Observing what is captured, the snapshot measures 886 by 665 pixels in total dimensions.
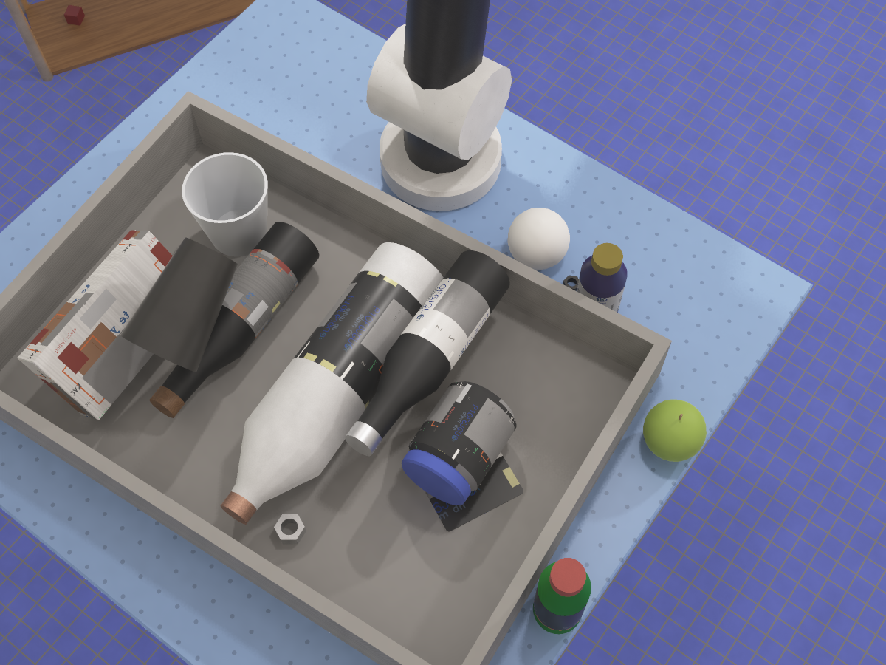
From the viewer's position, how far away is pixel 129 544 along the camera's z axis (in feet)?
3.554

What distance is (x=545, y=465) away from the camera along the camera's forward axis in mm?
1114

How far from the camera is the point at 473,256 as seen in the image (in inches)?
44.02

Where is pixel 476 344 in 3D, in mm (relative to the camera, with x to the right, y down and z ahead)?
(35, 13, 1178)

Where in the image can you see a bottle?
[431,344]

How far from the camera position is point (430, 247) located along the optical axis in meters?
1.194

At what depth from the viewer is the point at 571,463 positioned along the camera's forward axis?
43.86 inches

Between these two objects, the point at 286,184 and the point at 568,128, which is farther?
the point at 568,128

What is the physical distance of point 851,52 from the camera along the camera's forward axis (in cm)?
217.6

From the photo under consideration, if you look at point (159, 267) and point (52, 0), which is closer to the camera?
point (159, 267)

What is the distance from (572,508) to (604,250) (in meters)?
0.261

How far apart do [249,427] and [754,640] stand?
948mm

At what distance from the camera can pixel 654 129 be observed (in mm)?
2094

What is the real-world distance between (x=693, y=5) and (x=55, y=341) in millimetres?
1596

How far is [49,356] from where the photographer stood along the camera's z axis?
42.36 inches

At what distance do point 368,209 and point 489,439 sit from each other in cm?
30.2

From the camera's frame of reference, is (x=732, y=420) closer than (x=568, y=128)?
Yes

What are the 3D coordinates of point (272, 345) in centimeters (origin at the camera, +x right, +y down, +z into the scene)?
(-18.0, 1.4, 118.0)
